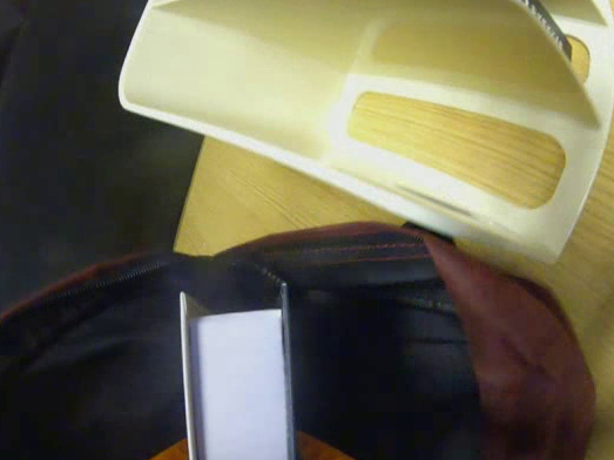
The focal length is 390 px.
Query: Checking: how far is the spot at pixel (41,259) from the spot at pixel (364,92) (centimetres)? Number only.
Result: 46.7
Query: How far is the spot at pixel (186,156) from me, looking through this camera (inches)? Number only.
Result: 21.0
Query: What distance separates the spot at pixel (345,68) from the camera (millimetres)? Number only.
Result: 298
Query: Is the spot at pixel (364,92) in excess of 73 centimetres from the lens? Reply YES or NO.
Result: NO
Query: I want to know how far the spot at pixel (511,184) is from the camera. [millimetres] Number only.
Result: 212
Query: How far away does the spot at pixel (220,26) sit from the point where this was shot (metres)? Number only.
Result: 0.228
